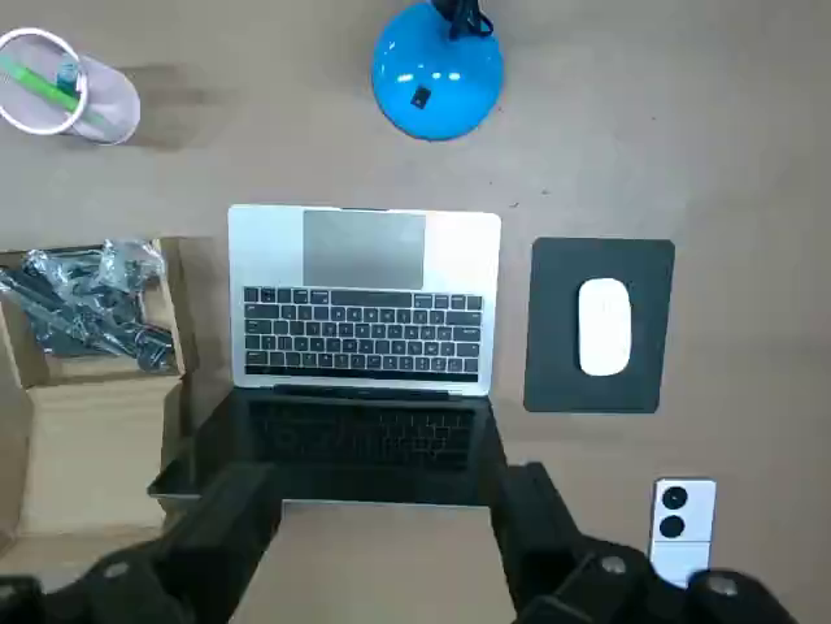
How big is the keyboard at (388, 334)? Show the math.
Physical size ≈ 27.3 cm
Opposite edges: (245, 330), (480, 338)
Size in pixels = √((480 − 245)² + (338 − 330)²) = 235 px
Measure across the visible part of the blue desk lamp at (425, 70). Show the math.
Physical size ≈ 13.8 cm
Opposite edges: (372, 70), (503, 70)
Size in pixels = 503 − 372 = 131 px
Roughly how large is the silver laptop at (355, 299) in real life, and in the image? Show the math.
Physical size ≈ 30.5 cm
Opposite edges: (229, 294), (495, 305)
Size in pixels = √((495 − 229)² + (305 − 294)²) = 266 px
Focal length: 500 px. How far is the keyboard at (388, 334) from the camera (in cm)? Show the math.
Depth = focal length × physical size / size in pixels = 500 × 27.3 / 235 = 58.1 cm
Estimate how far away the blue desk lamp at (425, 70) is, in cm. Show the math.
Depth = focal length × physical size / size in pixels = 500 × 13.8 / 131 = 52.7 cm
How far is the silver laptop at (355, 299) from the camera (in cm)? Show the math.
Depth = focal length × physical size / size in pixels = 500 × 30.5 / 266 = 57.3 cm
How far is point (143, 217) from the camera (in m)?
0.566
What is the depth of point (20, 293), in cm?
53.7
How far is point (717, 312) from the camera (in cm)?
58.1
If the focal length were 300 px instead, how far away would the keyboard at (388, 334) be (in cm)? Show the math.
Depth = focal length × physical size / size in pixels = 300 × 27.3 / 235 = 34.9 cm
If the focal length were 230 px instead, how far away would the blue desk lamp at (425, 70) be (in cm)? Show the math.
Depth = focal length × physical size / size in pixels = 230 × 13.8 / 131 = 24.2 cm
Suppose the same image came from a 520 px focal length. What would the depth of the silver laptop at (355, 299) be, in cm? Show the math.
Depth = focal length × physical size / size in pixels = 520 × 30.5 / 266 = 59.6 cm
